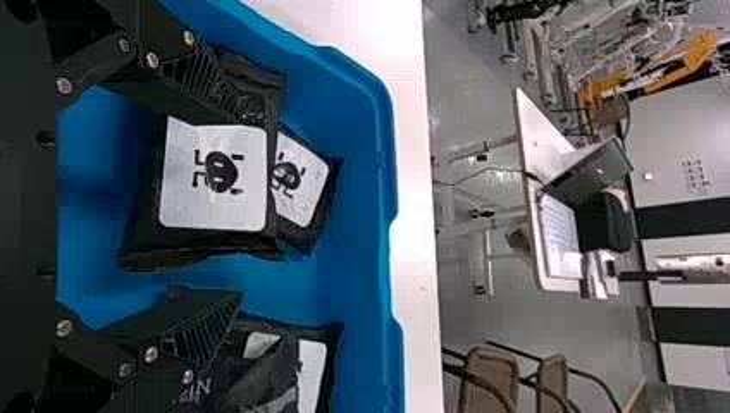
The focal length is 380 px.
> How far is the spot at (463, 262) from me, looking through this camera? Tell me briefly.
Depth: 85.6 inches.
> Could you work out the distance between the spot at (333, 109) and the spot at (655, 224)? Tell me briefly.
Straight line: 309.6 inches.
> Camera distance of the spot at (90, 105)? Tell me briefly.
It's 8.5 inches away.
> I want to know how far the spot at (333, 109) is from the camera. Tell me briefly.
Depth: 12.8 inches.
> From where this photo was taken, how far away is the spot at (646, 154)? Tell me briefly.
Depth: 253.1 inches.
